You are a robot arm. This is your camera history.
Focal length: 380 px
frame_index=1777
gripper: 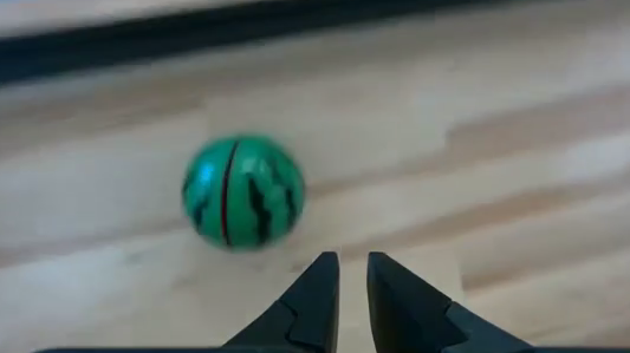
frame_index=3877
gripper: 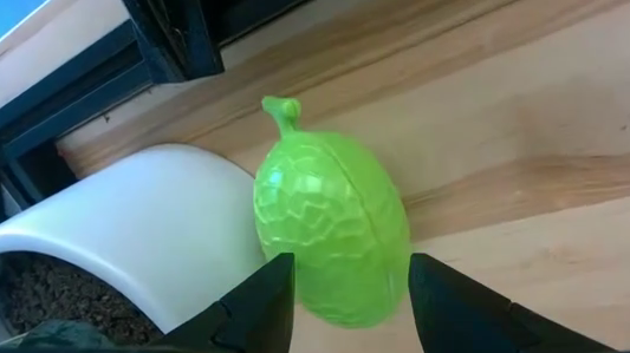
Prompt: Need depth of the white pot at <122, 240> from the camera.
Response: 4.2 inches.

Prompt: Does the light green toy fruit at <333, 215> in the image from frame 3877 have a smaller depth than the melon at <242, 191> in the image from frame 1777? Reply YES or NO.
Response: YES.

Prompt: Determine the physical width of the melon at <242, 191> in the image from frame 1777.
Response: 2.3 inches.

